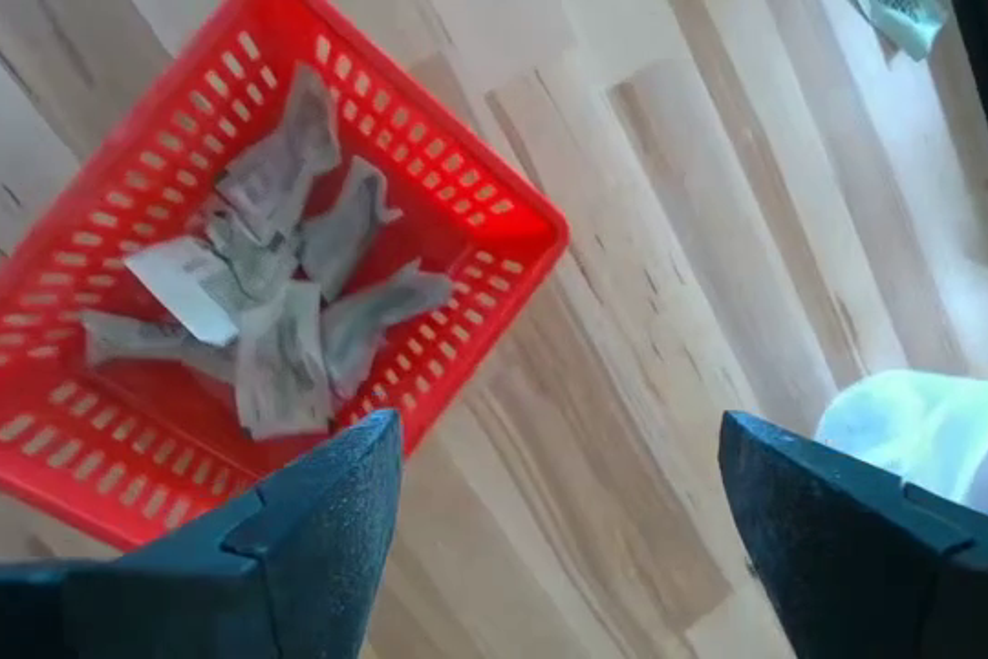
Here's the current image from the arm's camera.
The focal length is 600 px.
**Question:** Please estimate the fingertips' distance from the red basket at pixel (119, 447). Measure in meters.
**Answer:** 0.158

